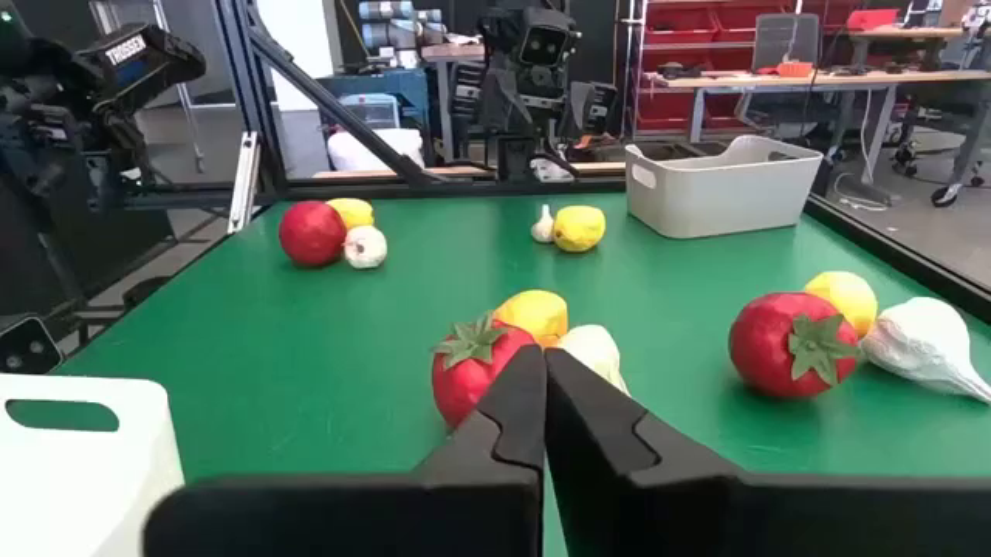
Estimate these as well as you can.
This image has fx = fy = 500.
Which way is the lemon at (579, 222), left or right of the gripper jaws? right
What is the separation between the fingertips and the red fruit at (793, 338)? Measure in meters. about 0.242m
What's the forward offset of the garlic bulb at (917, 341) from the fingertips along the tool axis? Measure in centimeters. about 18.0cm
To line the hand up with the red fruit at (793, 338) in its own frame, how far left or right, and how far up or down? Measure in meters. 0.161m to the right, then 0.076m down
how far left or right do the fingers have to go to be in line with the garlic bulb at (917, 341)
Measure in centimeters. 25.0cm to the right
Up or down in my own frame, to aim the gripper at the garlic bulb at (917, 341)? down
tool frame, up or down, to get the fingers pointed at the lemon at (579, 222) down
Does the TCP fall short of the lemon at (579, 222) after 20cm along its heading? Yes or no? yes
